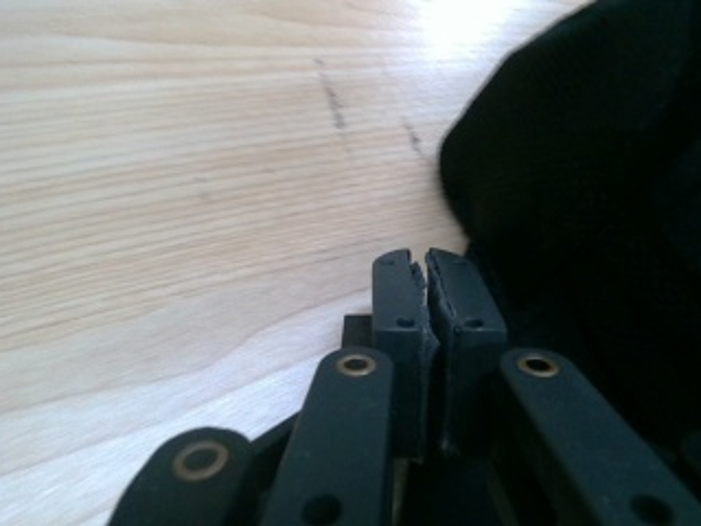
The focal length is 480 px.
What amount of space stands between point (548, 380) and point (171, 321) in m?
0.08

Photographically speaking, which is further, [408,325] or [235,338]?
[235,338]

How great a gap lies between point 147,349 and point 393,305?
0.196 ft

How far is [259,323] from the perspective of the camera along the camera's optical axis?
0.12m

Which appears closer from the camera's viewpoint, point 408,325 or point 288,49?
point 408,325

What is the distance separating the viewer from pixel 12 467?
0.10 m

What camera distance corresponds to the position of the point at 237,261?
0.12 meters

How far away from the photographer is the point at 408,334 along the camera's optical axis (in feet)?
0.26

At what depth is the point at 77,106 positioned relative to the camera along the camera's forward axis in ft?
0.45

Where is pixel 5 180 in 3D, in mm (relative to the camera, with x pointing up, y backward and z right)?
(21, -124, -88)

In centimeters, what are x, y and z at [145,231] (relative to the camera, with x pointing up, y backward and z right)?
(0.8, -12.2, -5.2)

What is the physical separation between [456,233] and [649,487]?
0.09 m

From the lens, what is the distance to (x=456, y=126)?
14.0 centimetres

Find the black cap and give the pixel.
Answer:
[673,198]

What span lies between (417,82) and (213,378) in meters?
0.11

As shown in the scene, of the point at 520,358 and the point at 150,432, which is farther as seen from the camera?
the point at 150,432

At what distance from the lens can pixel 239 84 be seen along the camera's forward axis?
147mm

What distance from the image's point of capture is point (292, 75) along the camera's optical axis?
0.495ft
